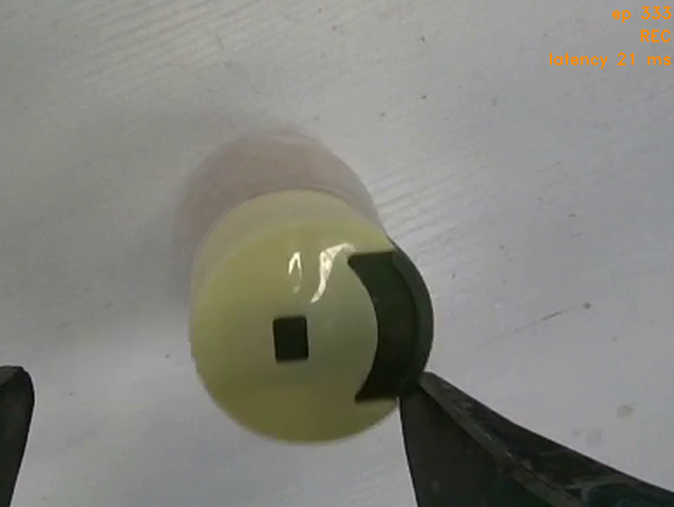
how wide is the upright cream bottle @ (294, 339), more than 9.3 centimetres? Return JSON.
{"answer": false}

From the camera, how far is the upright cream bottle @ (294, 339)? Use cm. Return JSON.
{"answer_cm": 14.3}

